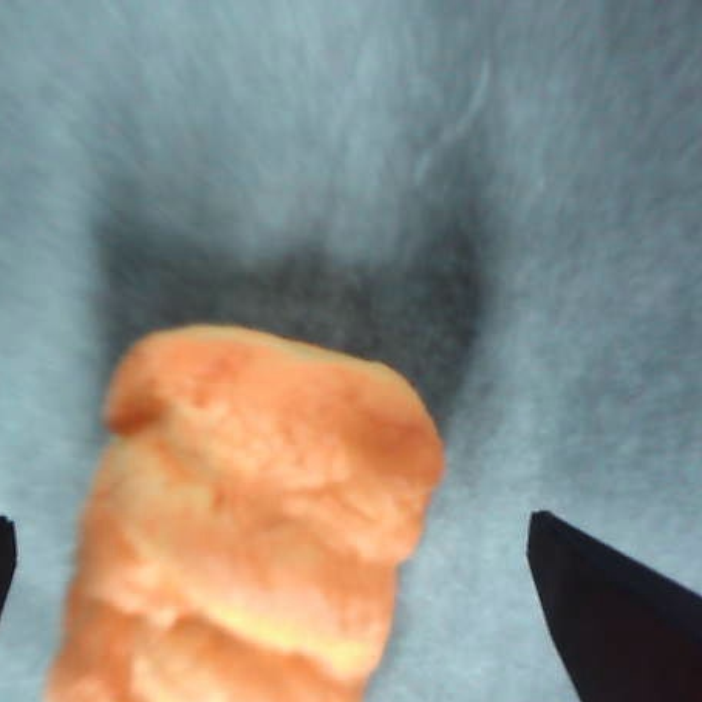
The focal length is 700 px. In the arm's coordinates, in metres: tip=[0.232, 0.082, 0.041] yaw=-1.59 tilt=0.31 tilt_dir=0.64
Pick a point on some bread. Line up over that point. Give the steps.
Bread: at (251, 526)
Spot straight below the gripper: (276, 536)
Gap right in the picture ≈ -0.001 m
Gap up in the picture ≈ 0.008 m
Picture right, in the arm's axes = (cos(yaw), sin(yaw)) = (cos(-1.59), sin(-1.59)) = (-0.019, -1.000)
Picture up, in the arm's axes = (-sin(yaw), cos(yaw)) = (1.000, -0.019)
Move = gap right · picture right + gap up · picture up = -0.001 · (-0.019, -1.000) + 0.008 · (1.000, -0.019) = (0.008, 0.001) m
Target = tip + move = (0.232, 0.082) + (0.008, 0.001) = (0.240, 0.083) m
Length of the move = √(0.008² + 0.001²) = 0.008 m
Lined up to begin with (within 0.02 m)? 0.008 < 0.02, so yes
